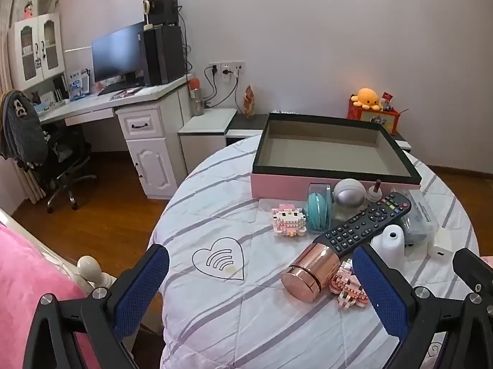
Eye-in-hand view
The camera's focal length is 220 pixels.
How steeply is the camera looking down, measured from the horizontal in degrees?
38
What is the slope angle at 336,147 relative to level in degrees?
1
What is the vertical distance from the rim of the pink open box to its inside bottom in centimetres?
5.2
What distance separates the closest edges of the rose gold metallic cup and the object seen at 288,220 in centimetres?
4.1
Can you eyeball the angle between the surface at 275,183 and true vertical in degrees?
3
